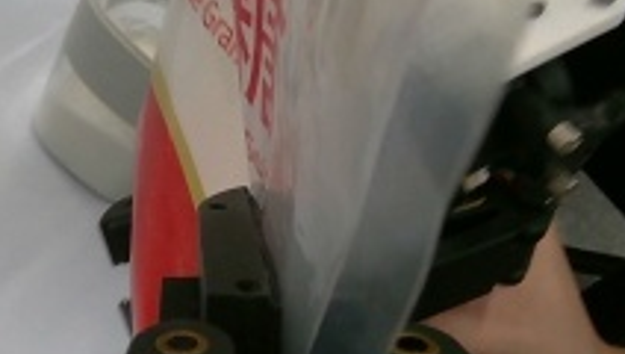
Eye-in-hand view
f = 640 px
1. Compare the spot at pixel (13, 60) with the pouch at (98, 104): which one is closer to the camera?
Going with the pouch at (98, 104).
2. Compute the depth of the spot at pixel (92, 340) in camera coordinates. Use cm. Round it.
27 cm from the camera.
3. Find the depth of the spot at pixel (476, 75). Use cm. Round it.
5 cm or so.
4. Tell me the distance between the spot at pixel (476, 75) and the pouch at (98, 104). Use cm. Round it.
It comes to 23 cm.
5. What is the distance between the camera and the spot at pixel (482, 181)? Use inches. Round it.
About 7 in.
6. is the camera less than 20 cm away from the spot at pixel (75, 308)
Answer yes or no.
No.
